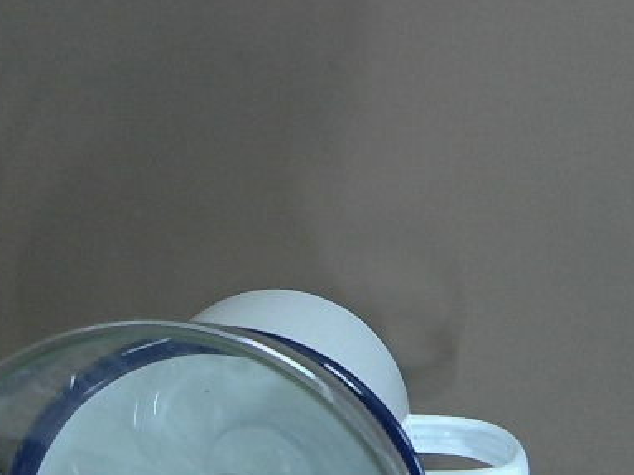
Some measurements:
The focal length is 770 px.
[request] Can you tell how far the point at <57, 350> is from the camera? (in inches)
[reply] 8.3 in.
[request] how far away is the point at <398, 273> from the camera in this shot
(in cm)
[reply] 28.5 cm.
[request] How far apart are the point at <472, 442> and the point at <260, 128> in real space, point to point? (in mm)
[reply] 133 mm.
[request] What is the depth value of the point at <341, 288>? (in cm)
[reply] 28.8 cm.
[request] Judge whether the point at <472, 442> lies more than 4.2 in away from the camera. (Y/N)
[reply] Y.
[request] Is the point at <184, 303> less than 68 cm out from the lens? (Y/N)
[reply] Y.
